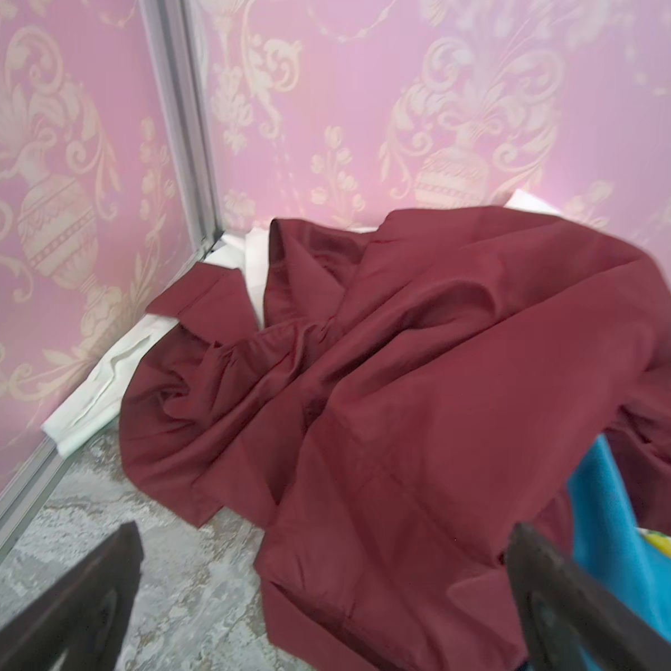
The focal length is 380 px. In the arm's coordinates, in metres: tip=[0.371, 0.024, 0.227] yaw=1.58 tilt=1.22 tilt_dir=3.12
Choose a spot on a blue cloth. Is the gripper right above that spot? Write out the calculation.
Blue cloth: pixel (647, 581)
Where the gripper would land: (292, 646)
Offset right in the image ~ 0.150 m
Offset up in the image ~ 0.009 m
Image right, in the arm's axes = (cos(yaw), sin(yaw)) = (cos(1.58), sin(1.58)) = (-0.009, 1.000)
Image up, in the arm's axes = (-sin(yaw), cos(yaw)) = (-1.000, -0.009)
Move = offset right * image right + offset up * image up = 0.150 * (-0.009, 1.000) + 0.009 * (-1.000, -0.009) = (-0.010, 0.150) m
Goal = tip + move = (0.371, 0.024) + (-0.010, 0.150) = (0.361, 0.174) m
Length of the move = sqrt((-0.010)**2 + 0.150**2) = 0.150 m
Lined up (within 0.02 m)? 0.150 >= 0.02, so no
